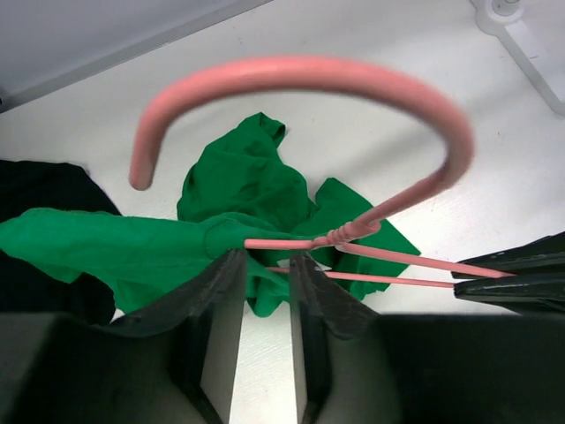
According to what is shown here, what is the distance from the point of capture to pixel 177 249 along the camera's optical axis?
172 mm

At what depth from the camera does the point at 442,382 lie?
0.030 meters

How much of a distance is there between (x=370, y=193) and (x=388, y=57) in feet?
0.707

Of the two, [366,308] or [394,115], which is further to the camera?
[394,115]

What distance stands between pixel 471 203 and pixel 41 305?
58.2 centimetres

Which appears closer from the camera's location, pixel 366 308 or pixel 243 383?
pixel 366 308

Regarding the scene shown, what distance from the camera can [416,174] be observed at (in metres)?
0.489

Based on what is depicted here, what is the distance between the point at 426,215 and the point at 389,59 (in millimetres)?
244

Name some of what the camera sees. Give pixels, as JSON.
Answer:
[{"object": "hanger", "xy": [349, 231]}]

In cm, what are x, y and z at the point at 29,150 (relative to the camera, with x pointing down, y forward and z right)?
(-10.1, 51.8, -37.9)

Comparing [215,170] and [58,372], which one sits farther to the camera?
[215,170]

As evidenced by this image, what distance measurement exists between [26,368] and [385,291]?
46.8 cm

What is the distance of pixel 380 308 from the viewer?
457mm

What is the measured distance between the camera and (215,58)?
1.750ft

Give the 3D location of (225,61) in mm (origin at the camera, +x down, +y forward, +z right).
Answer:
(-240, 530, -83)

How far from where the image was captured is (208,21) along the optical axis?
21.54 inches

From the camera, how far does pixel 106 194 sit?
1.641 feet

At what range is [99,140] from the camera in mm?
516
